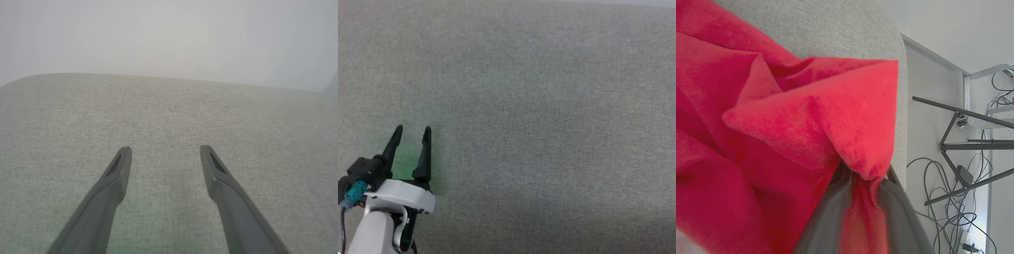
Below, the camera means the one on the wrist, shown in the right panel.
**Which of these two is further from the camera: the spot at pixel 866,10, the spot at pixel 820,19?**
The spot at pixel 866,10 is further away.

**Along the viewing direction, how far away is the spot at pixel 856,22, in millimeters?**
244 millimetres.

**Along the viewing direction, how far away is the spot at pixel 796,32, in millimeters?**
About 192 millimetres from the camera.

